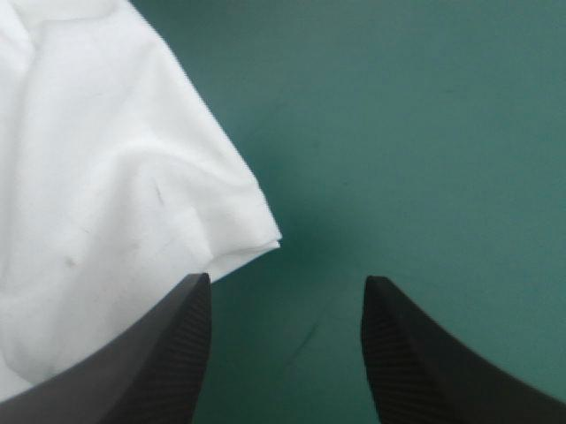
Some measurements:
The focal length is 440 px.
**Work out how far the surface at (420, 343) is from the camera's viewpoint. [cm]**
around 8.5 cm

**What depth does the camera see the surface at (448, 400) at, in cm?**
around 6.6 cm

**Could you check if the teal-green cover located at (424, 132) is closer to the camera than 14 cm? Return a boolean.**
false

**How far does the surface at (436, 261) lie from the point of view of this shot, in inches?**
around 7.6 in

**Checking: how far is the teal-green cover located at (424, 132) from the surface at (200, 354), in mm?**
around 132 mm

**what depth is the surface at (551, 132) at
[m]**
around 0.194 m

